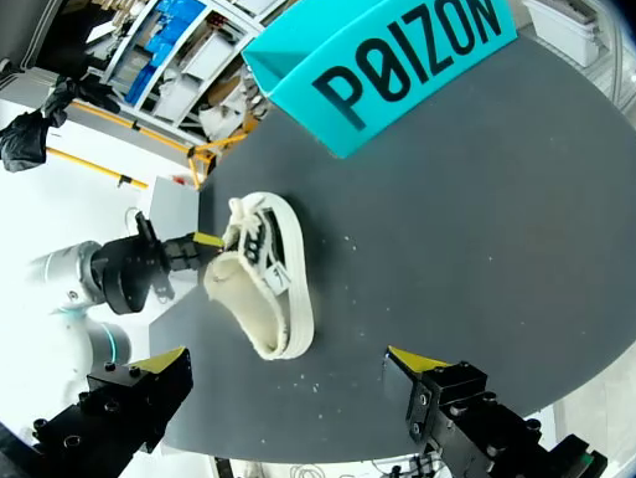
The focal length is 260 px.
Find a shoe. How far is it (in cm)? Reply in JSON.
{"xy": [256, 277], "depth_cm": 31.2}
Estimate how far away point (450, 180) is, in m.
0.243
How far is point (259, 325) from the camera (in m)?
0.329
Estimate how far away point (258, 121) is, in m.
1.973
